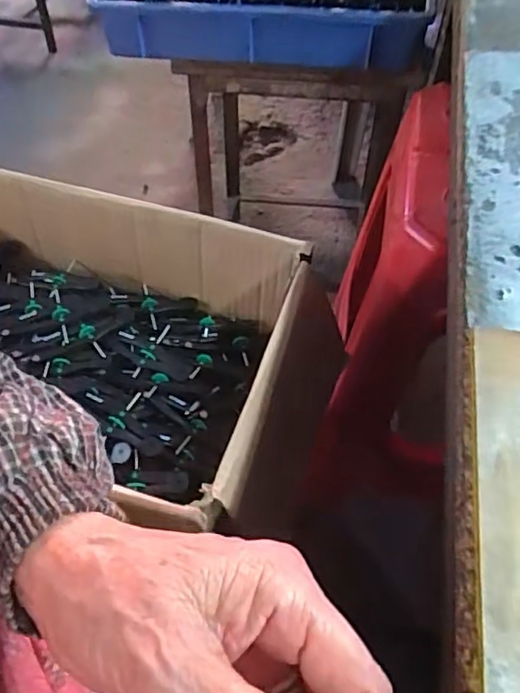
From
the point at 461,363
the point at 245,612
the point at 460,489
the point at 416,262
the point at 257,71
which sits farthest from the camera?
the point at 257,71

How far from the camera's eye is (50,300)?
23.56 inches

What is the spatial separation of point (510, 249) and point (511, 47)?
9.24 inches

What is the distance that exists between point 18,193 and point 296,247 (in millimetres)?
302

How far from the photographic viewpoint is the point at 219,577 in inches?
7.13

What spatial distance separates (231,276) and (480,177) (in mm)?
283

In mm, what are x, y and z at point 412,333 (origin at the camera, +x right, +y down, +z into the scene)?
(156, -14, 635)

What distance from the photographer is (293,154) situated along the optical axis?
57.94 inches

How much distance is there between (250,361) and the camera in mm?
581

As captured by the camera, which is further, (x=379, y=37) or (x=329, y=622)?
(x=379, y=37)

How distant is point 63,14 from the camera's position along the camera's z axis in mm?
1952

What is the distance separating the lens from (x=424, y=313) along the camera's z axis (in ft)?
1.95

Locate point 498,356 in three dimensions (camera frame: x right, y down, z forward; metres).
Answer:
(0.110, 0.004, 0.288)

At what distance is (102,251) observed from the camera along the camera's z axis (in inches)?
24.77

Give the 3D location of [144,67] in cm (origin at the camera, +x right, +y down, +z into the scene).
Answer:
(-33.4, -80.6, 167.3)

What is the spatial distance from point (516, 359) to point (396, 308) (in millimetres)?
324

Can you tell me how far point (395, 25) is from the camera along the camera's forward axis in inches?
28.25

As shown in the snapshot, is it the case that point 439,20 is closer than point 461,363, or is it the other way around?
point 461,363

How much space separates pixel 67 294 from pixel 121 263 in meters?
0.07

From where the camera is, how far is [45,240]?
64.0 cm

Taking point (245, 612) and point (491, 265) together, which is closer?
point (245, 612)

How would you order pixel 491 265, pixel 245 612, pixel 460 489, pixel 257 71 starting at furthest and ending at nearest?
pixel 257 71
pixel 491 265
pixel 460 489
pixel 245 612

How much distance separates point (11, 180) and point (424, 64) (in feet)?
1.70
